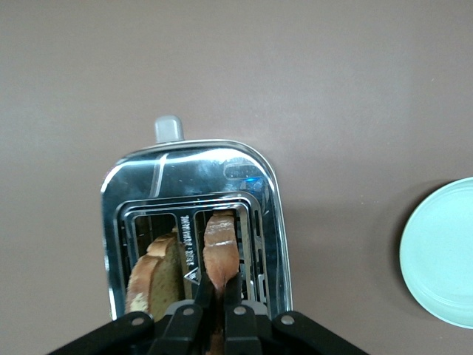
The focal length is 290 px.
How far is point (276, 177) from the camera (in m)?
0.40
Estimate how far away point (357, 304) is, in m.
0.40
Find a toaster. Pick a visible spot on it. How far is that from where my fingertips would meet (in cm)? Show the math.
Where the fingertips would meet: at (220, 289), depth ≈ 16.4 cm
Toaster: at (168, 186), depth ≈ 22.6 cm
Forward = object depth - fingertip depth = 22.6 - 16.4 = 6.2 cm
Right of the fingertips ≈ -4.5 cm
Down from the fingertips ≈ -5.8 cm
Total distance = √(forward² + right² + down²) = √(6.2² + (-4.5)² + (-5.8)²) = 9.6 cm
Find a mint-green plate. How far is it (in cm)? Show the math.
Pixel: (436, 254)
Edges: (436, 191), (436, 316)
Span in the image = 316 - 191 = 125 px
Physical span ≈ 16.8 cm
Depth = focal length · physical span / span in the image = 290 · 16.8 / 125 = 39.0 cm
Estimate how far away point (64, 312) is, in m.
0.45
